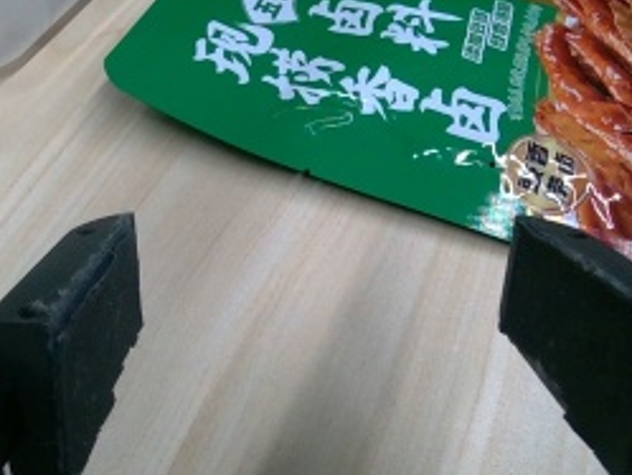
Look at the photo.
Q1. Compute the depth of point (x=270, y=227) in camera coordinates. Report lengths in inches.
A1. 6.3 inches

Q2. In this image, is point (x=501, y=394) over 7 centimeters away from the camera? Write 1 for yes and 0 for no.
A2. 1

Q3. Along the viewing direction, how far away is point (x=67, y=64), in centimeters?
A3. 18.0 centimeters

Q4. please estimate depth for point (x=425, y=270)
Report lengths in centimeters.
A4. 16.1 centimeters

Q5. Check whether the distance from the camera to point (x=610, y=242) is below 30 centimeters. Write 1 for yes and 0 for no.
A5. 1

